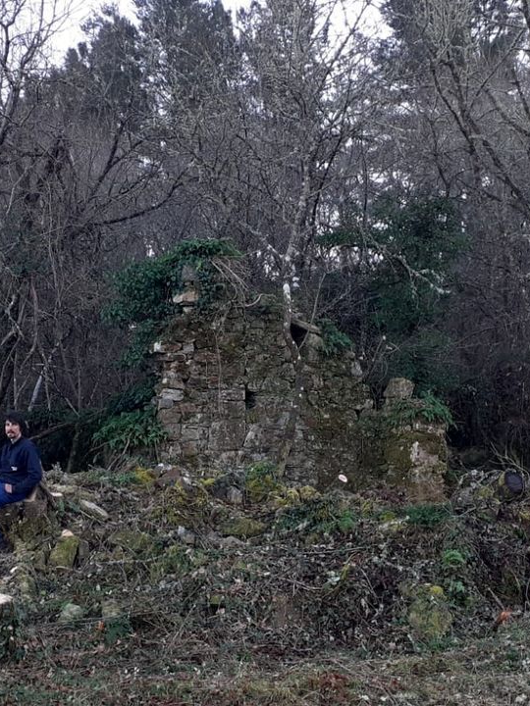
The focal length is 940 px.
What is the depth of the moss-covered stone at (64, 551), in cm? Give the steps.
Edges: (73, 532), (56, 567)
Real span ≈ 28.7 cm
Span in the image = √((73 − 56)² + (567 − 532)²) = 39 px
Depth = focal length × real span / span in the image = 940 × 28.7 / 39 = 691.7 cm
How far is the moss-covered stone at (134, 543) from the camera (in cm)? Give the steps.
Edges: (109, 535), (154, 547)
Real span ≈ 35.0 cm
Span in the image = √((154 − 109)² + (547 − 535)²) = 47 px
Depth = focal length × real span / span in the image = 940 × 35.0 / 47 = 700.0 cm
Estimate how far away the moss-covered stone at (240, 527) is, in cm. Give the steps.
Edges: (221, 524), (264, 531)
Real span ≈ 34.3 cm
Span in the image = √((264 − 221)² + (531 − 524)²) = 44 px
Depth = focal length × real span / span in the image = 940 × 34.3 / 44 = 732.8 cm
